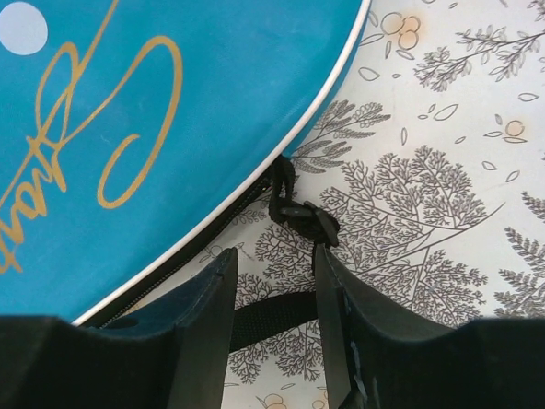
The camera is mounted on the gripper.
Is distance camera to the surface at column 327, row 321 smaller than 2 inches?
a) No
b) Yes
a
Determine the distance from the surface at column 327, row 321 to the surface at column 263, row 226.
a) 0.9 inches
b) 2.8 inches
c) 1.6 inches
b
Does the surface at column 56, row 118 fall at a range of less than 3 inches from the camera?
a) Yes
b) No
b
How far into the scene is the surface at column 472, row 118, counting from the camera?
a) 6.3 inches
b) 13.6 inches
a
